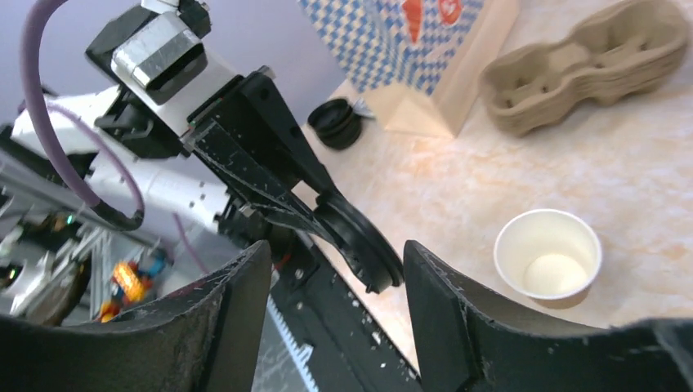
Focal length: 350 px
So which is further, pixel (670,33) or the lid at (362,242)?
Pixel (670,33).

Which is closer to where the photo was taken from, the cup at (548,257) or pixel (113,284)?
The cup at (548,257).

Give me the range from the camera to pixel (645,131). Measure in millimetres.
Approximately 414 mm.

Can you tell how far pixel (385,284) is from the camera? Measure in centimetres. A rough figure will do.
Approximately 24 cm.

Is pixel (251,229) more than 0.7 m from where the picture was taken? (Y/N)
N.

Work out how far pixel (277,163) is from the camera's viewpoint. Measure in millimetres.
Approximately 275 mm.

